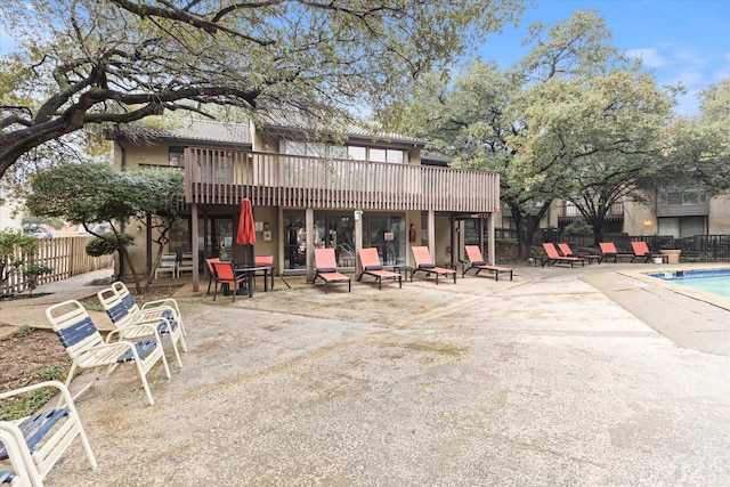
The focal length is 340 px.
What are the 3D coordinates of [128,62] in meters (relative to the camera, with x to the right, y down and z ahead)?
(-4.23, -3.24, 6.06)

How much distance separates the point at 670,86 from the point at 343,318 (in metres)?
17.5

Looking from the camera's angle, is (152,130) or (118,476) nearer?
(118,476)

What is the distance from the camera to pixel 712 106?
59.5 ft

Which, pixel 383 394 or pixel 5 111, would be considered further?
pixel 5 111

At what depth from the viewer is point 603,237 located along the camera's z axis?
21.3 metres

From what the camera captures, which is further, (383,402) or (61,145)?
(61,145)

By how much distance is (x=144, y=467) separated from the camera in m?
2.31

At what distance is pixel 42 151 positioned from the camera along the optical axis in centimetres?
843

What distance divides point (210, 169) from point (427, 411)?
886cm

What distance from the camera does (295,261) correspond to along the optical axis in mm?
12406

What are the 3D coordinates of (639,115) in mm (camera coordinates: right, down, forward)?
(10723, -4994, 13266)

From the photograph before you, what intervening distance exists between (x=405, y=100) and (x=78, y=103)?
227 inches

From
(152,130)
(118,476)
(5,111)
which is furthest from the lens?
(152,130)

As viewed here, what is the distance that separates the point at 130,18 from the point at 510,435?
7.71 metres

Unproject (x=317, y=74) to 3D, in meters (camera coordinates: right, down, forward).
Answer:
(-0.87, -3.09, 6.21)

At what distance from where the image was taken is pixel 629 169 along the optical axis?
16125 millimetres

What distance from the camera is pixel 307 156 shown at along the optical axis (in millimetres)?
10484

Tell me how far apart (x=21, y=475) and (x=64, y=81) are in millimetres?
7318

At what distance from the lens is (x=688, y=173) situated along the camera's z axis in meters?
16.7

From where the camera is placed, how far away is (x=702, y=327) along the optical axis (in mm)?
5199

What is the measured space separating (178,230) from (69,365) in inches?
362

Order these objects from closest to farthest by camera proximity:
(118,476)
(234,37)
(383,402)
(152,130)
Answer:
(118,476)
(383,402)
(234,37)
(152,130)
